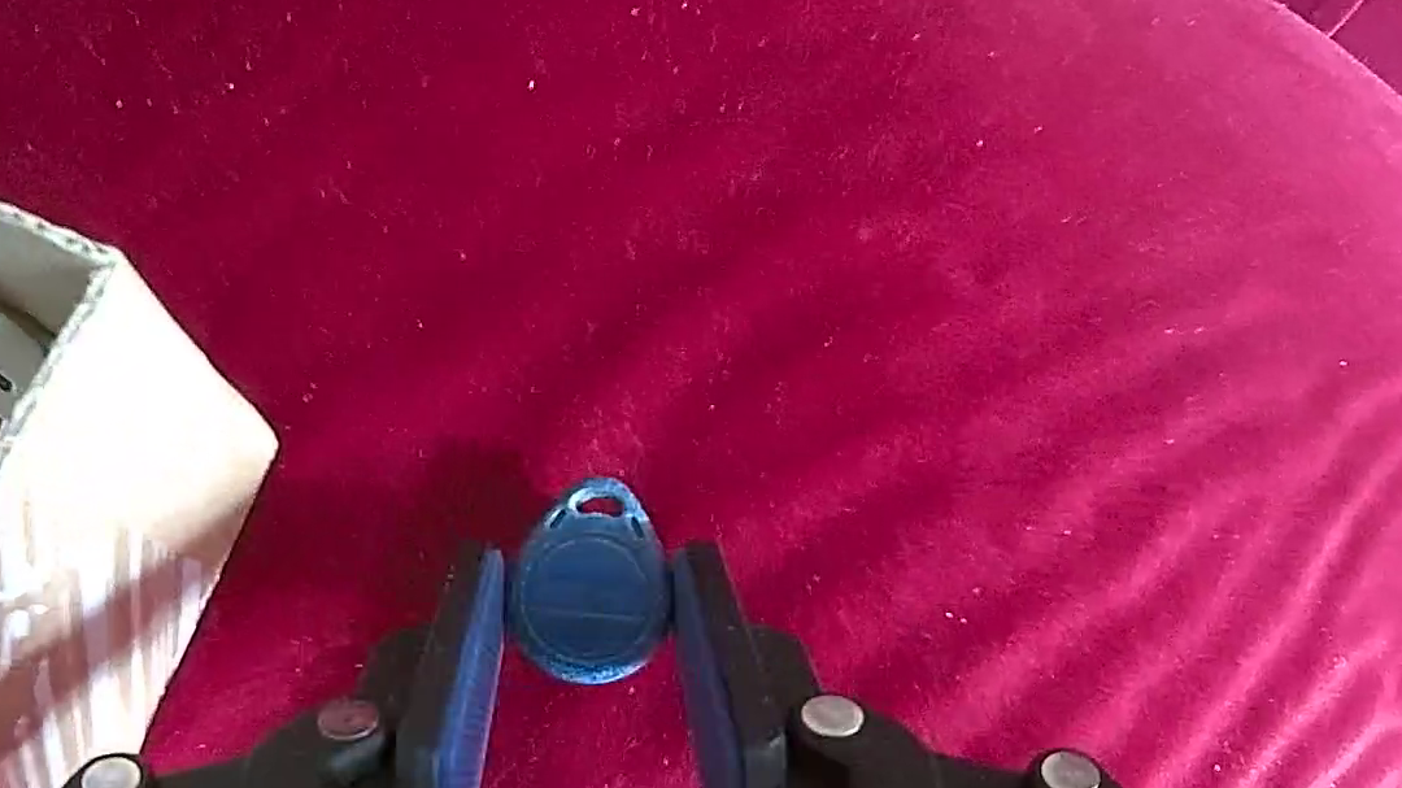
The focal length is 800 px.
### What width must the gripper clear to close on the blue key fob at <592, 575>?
0.025 metres

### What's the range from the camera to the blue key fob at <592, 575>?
0.112 metres

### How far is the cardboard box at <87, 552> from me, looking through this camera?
0.092 metres

